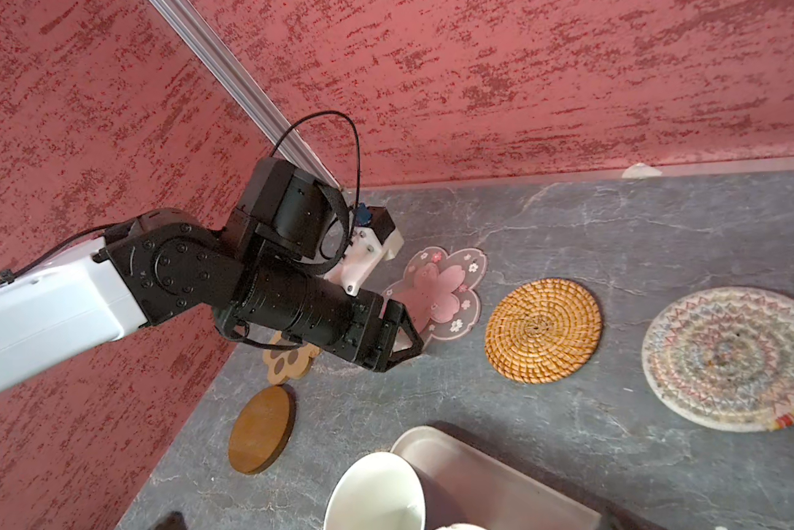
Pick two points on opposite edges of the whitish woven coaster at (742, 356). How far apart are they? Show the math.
Physical span ≈ 10.2 cm
Edge pixels: (742, 287), (742, 431)
Apparent span = 431 - 287 = 144 px
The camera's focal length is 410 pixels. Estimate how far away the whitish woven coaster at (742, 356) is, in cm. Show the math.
Depth = focal length * physical span / apparent span = 410 * 10.2 / 144 = 29.0 cm
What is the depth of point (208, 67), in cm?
68.5
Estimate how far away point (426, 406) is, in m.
0.423
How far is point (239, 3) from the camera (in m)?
0.573
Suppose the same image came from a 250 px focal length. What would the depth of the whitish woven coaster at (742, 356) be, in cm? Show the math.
Depth = focal length * physical span / apparent span = 250 * 10.2 / 144 = 17.7 cm
